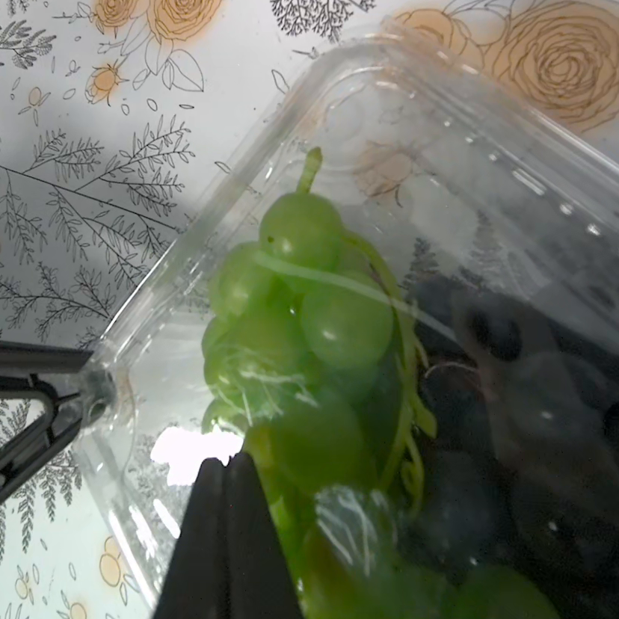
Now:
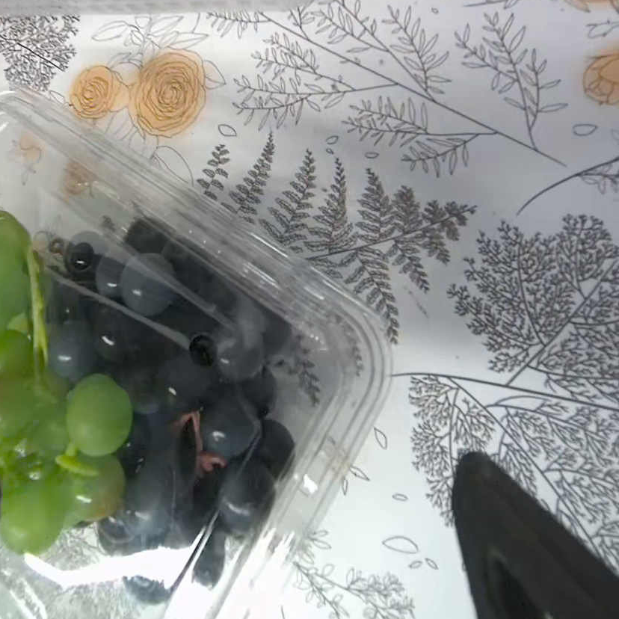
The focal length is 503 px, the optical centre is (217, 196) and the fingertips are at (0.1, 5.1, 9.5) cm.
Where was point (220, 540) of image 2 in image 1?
out of view
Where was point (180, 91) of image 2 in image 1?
[585, 66]
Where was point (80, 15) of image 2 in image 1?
out of view
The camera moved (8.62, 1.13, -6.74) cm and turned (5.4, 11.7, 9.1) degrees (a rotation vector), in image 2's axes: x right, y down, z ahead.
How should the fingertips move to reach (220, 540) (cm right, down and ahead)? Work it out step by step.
Same point in image 1: out of view, so can't triangulate
Depth by eye ≈ 16.2 cm
Right of the camera ≈ 0.1 cm
Down from the camera ≈ 10.3 cm
Offset = (right, down, depth) − fingertips = (0.1, 10.3, 16.2) − (0.1, 5.1, 9.5) = (0.0, 5.2, 6.7) cm
If I closed now, would that point be between the fingertips? no
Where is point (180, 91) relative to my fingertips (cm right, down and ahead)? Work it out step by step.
Same point in image 1: (585, 66)
Lens distortion: small
Without the rotation = (585, 66) rotated by (-5.4, -11.7, -9.1) degrees = (423, 85)
Parallax in x = 423 − 180 = 243 px
Pixels from centre = 423 − 217 = 206 px
Depth = (focal length × move right − pixels from centre × move ahead) ÷ parallax = (503 × 8.62 − 206 × (-6.74)) ÷ 243 = (4335.86 − (-1388.44)) ÷ 243 = 5724.3 ÷ 243 = 23.6 cm
Right of the camera ≈ -1.7 cm
Down from the camera ≈ -4.6 cm
Offset = (right, down, depth) − fingertips = (-1.7, -4.6, 23.6) − (0.1, 5.1, 9.5) = (-1.8, -9.7, 14.1) cm
If I closed now, would that point be between the fingertips? no
